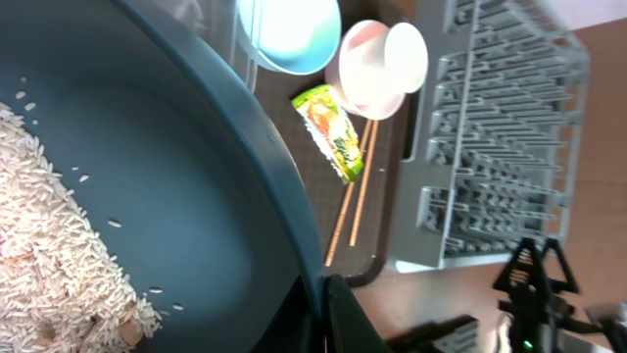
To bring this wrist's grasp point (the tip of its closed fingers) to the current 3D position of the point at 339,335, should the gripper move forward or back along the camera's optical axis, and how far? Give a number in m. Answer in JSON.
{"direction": "back", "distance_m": 0.038}

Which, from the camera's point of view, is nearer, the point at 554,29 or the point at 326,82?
the point at 326,82

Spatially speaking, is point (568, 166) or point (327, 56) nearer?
point (327, 56)

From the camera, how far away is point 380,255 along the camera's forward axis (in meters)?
0.49

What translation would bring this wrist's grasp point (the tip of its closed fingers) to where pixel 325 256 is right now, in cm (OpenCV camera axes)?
(1.4, 7.3, 33.4)

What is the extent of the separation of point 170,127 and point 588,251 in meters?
1.03

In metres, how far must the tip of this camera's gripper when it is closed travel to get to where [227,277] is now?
0.05

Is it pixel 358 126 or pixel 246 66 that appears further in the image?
pixel 358 126

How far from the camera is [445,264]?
0.57 metres

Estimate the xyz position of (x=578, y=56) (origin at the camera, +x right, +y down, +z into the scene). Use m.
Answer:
(0.575, -0.265, 0.690)

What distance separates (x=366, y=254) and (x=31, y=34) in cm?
44.2

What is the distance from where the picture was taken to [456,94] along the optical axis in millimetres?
436

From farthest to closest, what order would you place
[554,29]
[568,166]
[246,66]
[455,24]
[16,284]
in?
[568,166]
[554,29]
[455,24]
[246,66]
[16,284]

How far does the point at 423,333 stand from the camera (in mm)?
593

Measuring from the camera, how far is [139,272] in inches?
5.65

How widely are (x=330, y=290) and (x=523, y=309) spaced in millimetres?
441

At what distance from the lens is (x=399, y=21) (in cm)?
48.1

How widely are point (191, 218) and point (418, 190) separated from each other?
1.274ft

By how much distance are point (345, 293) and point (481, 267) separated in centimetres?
74.5

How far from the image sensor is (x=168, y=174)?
124mm

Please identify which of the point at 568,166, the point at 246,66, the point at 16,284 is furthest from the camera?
the point at 568,166

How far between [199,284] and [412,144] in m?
0.41

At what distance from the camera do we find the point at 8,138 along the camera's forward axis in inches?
5.03

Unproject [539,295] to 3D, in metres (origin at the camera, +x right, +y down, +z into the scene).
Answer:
(0.270, 0.143, 0.381)

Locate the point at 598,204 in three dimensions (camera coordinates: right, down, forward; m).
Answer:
(0.710, 0.068, 0.793)

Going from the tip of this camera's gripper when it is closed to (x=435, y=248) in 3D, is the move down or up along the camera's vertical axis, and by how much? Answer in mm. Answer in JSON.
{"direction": "down", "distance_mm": 63}

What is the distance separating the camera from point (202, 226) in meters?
0.13
